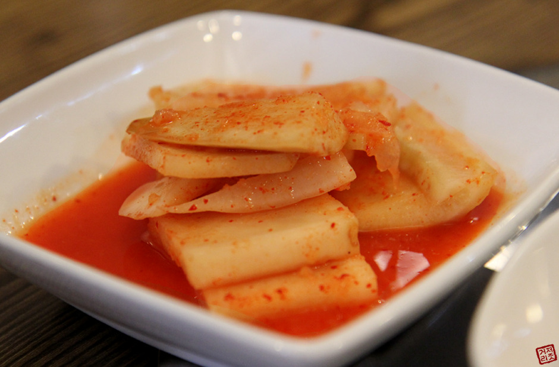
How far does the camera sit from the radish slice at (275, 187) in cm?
Estimated at 15.1 cm.
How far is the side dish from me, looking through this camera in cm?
Approximately 15.0 cm.
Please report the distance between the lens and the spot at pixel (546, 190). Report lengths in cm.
Roughly 14.8 cm from the viewpoint.
